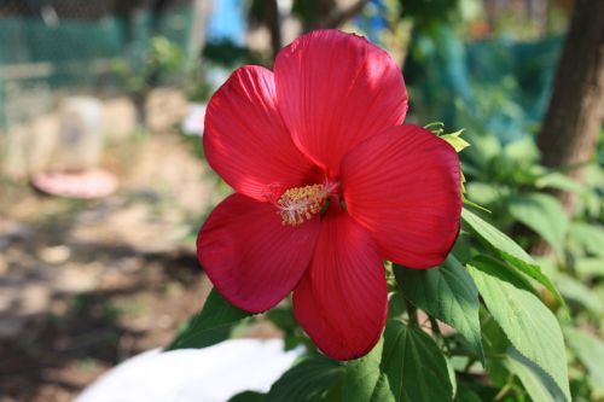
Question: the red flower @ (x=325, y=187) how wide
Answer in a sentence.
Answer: Side to side, the width of the red flower @ (x=325, y=187) is about 0.195m.

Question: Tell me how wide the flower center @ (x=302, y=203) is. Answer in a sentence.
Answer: The flower center @ (x=302, y=203) has a width of 0.021m.

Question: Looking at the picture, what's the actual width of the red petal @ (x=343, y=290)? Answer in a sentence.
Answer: Measured across, the red petal @ (x=343, y=290) comes to 0.054m.

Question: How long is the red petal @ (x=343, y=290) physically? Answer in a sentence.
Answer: The object referred to as the red petal @ (x=343, y=290) is roughly 0.091m long.

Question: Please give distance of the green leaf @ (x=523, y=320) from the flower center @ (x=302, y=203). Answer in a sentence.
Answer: From the green leaf @ (x=523, y=320) to the flower center @ (x=302, y=203) it is 0.157m.

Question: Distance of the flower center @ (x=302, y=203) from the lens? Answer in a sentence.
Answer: In this image, the depth of the flower center @ (x=302, y=203) is roughly 0.669m.

